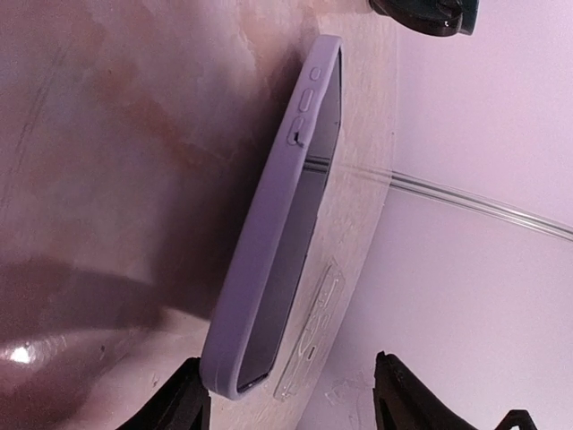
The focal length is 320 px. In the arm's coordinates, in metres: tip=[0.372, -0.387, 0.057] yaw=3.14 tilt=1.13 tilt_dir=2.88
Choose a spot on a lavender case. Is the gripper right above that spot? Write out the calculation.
Lavender case: pixel (269, 233)
Spot straight below the gripper: (180, 320)
Offset right in the picture ~ 0.022 m
Offset up in the picture ~ 0.038 m
Picture right, in the arm's axes = (cos(yaw), sin(yaw)) = (cos(3.14), sin(3.14)) = (-1.000, 0.002)
Picture up, in the arm's axes = (-sin(yaw), cos(yaw)) = (-0.002, -1.000)
Move = offset right * picture right + offset up * picture up = 0.022 * (-1.000, 0.002) + 0.038 * (-0.002, -1.000) = (-0.022, -0.038) m
Goal = tip + move = (0.372, -0.387) + (-0.022, -0.038) = (0.350, -0.425) m
Distance to move = sqrt((-0.022)**2 + (-0.038)**2) = 0.044 m
Lined up (within 0.02 m)? 0.044 >= 0.02, so no
